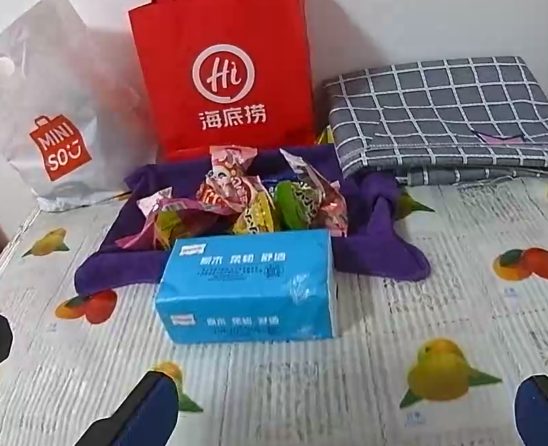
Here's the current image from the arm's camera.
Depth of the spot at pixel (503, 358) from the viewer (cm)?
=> 30.3 centimetres
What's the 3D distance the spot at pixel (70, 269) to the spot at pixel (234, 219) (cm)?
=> 23.6 centimetres
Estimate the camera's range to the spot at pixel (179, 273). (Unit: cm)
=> 37.7 centimetres
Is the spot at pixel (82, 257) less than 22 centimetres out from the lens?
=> Nope
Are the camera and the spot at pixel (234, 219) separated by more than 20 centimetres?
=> Yep
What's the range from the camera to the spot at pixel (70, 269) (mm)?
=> 513 millimetres
